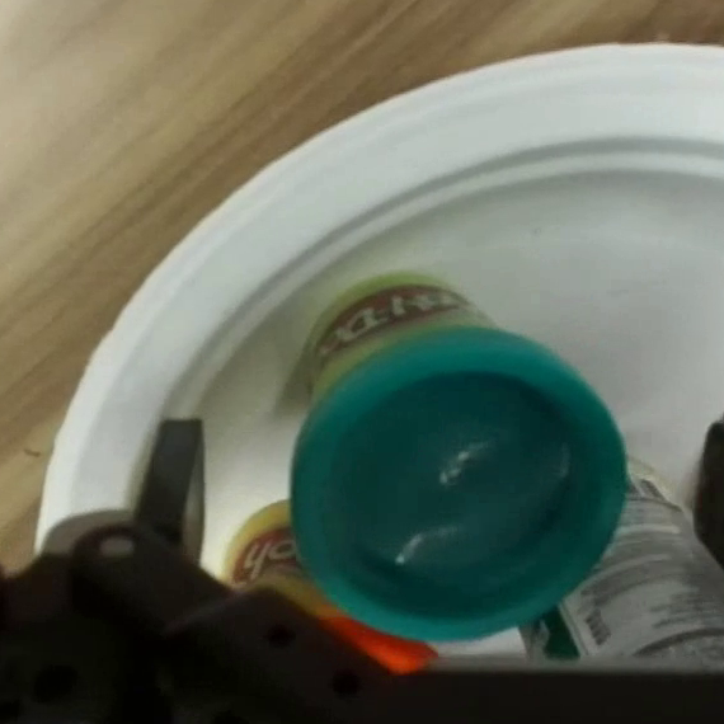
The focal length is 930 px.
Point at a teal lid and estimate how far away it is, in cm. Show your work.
Position in the image: (459, 487)
Endpoints: (325, 594), (575, 372)
Apparent size = √((575 − 325)² + (594 − 372)²) = 334 px
Actual size ≈ 5.1 cm
Depth = focal length × actual size / apparent size = 930 × 5.1 / 334 = 14.2 cm
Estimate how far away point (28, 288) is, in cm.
18.4
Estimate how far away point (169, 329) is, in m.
0.167
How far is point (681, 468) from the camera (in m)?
0.201
